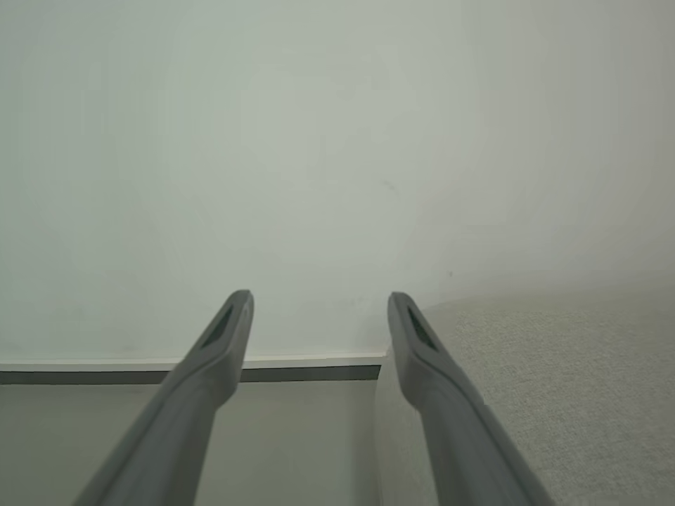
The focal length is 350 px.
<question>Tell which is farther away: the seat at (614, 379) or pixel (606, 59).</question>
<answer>Pixel (606, 59)</answer>
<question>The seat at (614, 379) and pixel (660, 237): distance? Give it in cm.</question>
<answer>54.6 cm</answer>
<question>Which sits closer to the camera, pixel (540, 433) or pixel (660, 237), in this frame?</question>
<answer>Pixel (540, 433)</answer>
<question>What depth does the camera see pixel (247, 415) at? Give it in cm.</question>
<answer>67.4 cm</answer>
